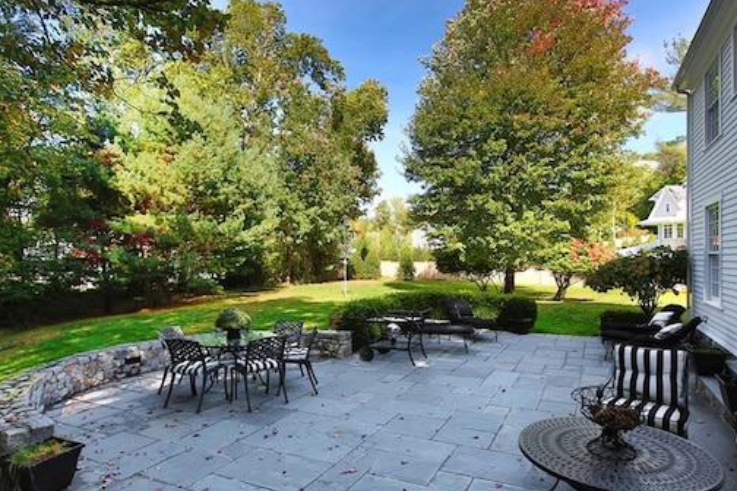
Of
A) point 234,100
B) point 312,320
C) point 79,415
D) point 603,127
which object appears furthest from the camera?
point 234,100

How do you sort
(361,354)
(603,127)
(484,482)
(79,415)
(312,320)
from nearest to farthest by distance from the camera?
(484,482) < (79,415) < (361,354) < (312,320) < (603,127)

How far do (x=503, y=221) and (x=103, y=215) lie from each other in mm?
12223

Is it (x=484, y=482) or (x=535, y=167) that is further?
(x=535, y=167)

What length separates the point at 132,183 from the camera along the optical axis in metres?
13.0

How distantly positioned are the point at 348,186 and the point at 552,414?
1752 centimetres

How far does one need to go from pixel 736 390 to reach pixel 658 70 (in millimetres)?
14057

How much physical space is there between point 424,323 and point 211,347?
13.1 feet

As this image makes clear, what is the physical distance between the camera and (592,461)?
2529mm

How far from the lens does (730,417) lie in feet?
12.8

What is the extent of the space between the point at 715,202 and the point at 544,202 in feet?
21.9

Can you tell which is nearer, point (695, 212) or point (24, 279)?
point (695, 212)

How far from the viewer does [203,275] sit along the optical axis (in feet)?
48.0

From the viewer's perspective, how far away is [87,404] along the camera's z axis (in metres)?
5.19

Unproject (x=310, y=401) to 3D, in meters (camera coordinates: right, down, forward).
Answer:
(-0.67, 1.84, 5.09)

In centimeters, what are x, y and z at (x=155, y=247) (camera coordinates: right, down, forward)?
(-655, 9, 1376)

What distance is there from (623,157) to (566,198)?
204 centimetres

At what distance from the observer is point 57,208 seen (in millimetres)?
12441

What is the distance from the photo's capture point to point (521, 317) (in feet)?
31.5

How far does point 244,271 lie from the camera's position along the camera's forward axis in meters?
18.6

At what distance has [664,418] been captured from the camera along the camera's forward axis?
10.9 feet

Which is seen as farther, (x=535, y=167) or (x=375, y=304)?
(x=535, y=167)

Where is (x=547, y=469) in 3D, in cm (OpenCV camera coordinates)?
(104, 130, 245)
